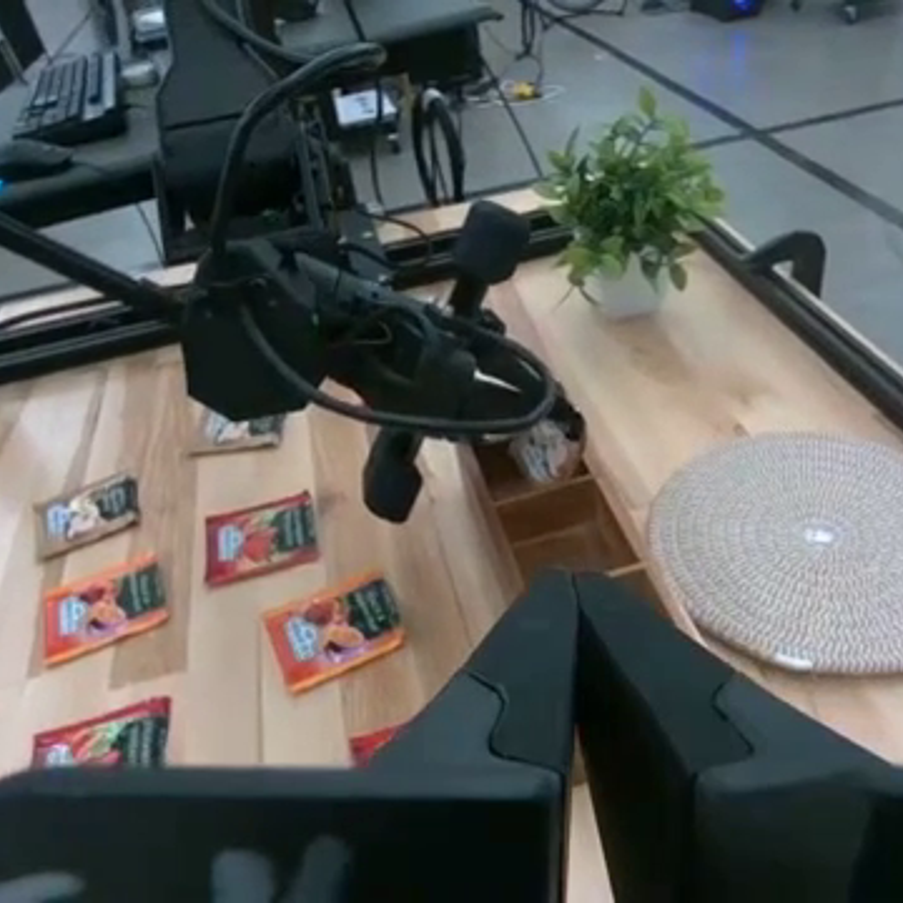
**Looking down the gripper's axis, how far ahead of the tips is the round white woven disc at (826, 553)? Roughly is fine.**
About 33 cm, forward only.

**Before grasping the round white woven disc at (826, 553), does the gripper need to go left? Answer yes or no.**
no

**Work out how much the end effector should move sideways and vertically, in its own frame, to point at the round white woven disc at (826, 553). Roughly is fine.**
You'd move 18 cm right and 16 cm down.

